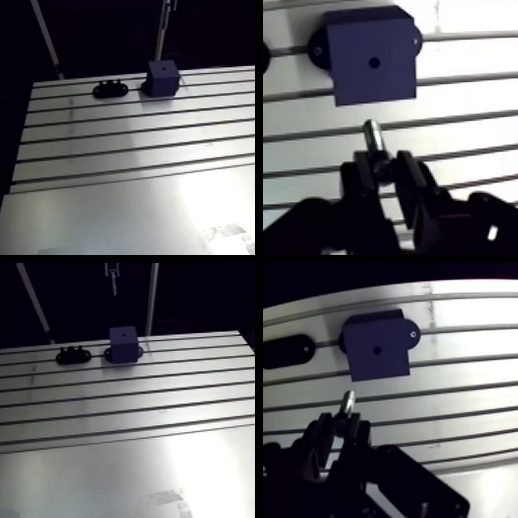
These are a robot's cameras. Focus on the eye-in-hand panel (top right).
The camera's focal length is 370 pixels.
How far is the blue block near column 371, row 54 from the point at column 388, row 98?
Answer:
4.5 cm.
The point at column 421, row 75 or the blue block near column 371, row 54: which one is farther away from the camera?
Answer:
The point at column 421, row 75.
Is the gap between the camera and the point at column 371, row 63 smaller than 20 cm? (yes/no)
Answer:
No.
Which of the point at column 268, row 129 and the point at column 375, row 87 is at the greater distance from the camera?
Answer:
The point at column 268, row 129.
Between the point at column 388, row 98 and the point at column 315, row 128, which is further from where the shot was taken?
Answer:
The point at column 315, row 128.
What's the camera's distance to the point at column 284, row 103?
Answer:
39.3 cm.
